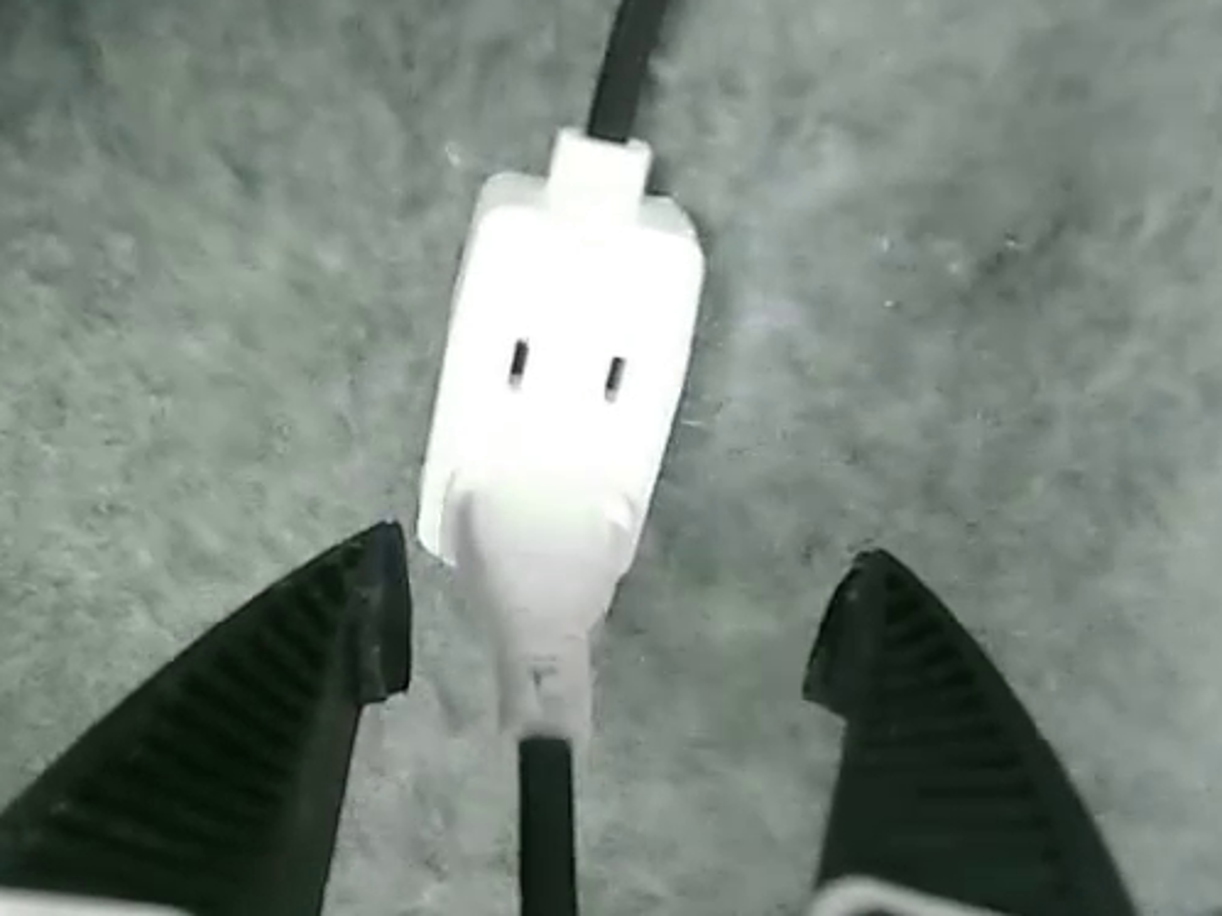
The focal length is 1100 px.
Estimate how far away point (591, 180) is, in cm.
12.9
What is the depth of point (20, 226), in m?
0.151
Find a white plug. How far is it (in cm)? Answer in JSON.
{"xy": [581, 265], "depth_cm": 12.9}
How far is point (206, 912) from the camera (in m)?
0.080
